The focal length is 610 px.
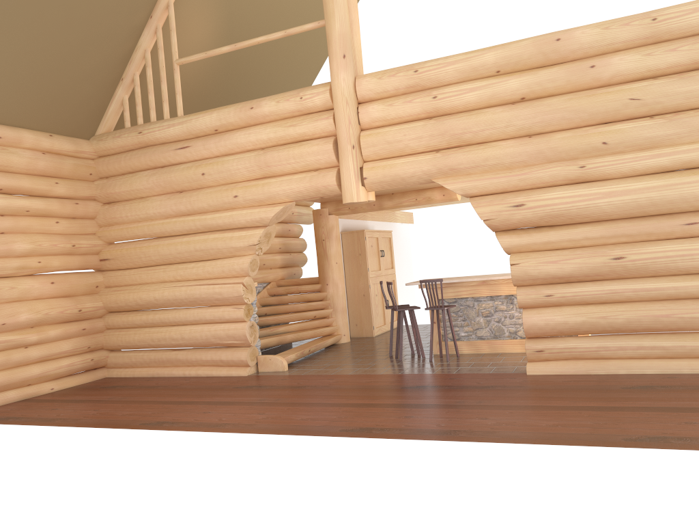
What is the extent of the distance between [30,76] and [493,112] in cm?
717

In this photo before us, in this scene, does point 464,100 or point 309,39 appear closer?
point 464,100

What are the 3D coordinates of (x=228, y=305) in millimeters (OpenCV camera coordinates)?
(-2046, 732, 10225)

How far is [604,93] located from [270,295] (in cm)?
794

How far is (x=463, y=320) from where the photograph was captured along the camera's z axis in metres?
10.3

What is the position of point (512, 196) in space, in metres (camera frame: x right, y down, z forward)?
(2.21, -0.89, 8.18)

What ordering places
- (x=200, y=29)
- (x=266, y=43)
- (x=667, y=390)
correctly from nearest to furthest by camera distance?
(x=667, y=390) < (x=200, y=29) < (x=266, y=43)

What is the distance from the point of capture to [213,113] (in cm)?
1012

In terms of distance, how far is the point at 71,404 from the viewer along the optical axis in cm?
889

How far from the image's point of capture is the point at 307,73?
15614 mm

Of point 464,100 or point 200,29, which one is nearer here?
point 464,100

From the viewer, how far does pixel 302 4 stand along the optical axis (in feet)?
45.2

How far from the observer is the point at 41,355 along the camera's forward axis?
32.7 ft

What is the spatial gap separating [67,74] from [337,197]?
5.31m

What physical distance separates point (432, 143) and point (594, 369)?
3742 mm

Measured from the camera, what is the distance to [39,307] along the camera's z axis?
9960 millimetres

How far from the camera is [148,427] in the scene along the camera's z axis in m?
7.06

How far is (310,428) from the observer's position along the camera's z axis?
6.37 m

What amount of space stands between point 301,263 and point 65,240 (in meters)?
5.51

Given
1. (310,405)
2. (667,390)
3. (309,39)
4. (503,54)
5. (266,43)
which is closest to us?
(667,390)

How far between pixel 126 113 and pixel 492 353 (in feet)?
25.5

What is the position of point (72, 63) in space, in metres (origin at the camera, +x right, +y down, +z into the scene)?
(-4.59, -3.28, 10.01)
